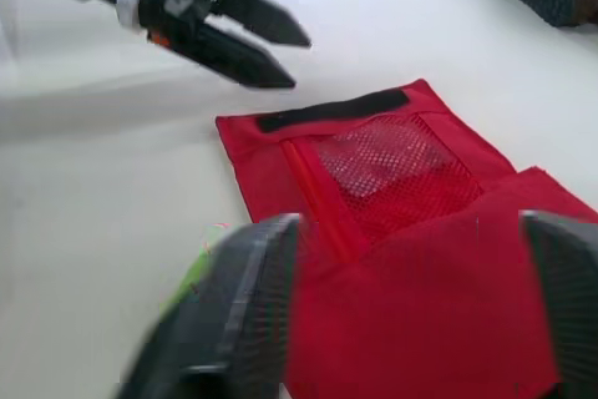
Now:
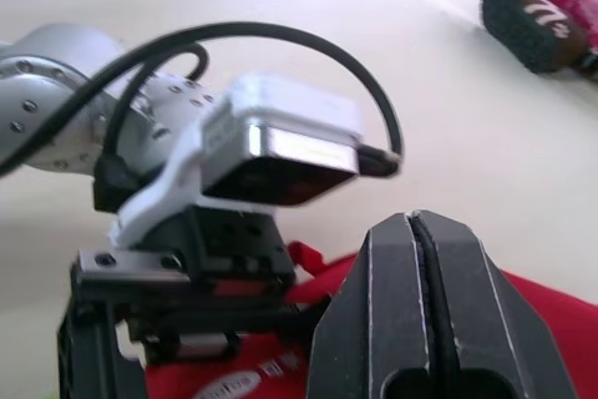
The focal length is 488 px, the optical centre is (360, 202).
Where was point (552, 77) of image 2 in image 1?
[573, 31]
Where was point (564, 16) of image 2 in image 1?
out of view
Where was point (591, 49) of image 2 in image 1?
out of view
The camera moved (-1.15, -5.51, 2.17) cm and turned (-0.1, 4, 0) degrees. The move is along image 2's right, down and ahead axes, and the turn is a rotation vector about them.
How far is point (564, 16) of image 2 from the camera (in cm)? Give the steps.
Same point in image 1: out of view, so can't triangulate
Estimated depth ≈ 51.7 cm
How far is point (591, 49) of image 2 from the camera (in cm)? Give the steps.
Same point in image 1: out of view, so can't triangulate
Estimated depth ≈ 51.2 cm
